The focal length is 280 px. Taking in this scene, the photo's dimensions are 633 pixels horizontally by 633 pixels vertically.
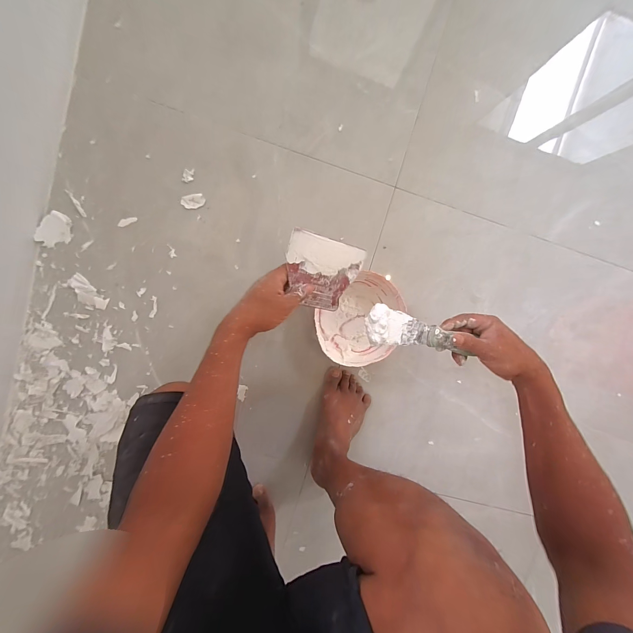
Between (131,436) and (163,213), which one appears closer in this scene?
(131,436)

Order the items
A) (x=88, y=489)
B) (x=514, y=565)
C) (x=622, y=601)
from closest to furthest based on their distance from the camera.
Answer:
1. (x=622, y=601)
2. (x=88, y=489)
3. (x=514, y=565)

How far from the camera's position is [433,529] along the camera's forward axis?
21.8 cm

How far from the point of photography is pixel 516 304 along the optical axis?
594 mm

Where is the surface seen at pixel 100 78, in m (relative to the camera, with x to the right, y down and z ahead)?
(-0.371, -0.409, 0.480)

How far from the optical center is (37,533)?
55.9 cm

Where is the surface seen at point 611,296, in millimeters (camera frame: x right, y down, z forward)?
(642, -43, 607)

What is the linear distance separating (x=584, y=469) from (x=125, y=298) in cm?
73.9

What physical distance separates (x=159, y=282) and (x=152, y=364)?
0.526 feet

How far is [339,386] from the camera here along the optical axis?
0.563m

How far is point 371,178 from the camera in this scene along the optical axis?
538 millimetres

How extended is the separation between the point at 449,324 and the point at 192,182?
508 millimetres

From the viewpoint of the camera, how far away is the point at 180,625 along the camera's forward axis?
0.304 m

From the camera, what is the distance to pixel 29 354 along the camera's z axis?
51.7cm

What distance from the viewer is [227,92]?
1.645 feet

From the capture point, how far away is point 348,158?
0.533 m

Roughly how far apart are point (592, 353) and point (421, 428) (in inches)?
16.49

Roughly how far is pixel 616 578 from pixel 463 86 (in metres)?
0.745

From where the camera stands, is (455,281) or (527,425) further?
(455,281)

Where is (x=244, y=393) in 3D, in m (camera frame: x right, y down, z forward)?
(-0.146, 0.156, 0.567)

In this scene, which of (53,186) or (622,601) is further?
(53,186)

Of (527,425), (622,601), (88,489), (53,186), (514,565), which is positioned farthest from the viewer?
(514,565)

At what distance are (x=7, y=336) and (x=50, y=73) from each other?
45.3 centimetres
